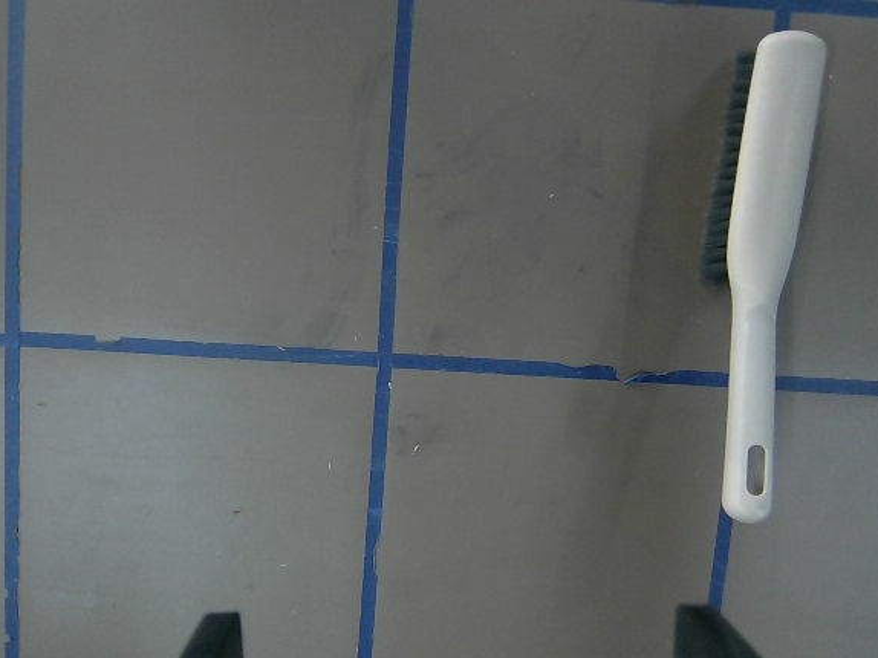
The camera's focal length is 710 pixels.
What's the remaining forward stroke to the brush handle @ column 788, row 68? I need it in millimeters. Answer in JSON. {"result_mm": 252}
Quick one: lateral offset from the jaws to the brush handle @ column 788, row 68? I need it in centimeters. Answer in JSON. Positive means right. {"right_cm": 19.8}
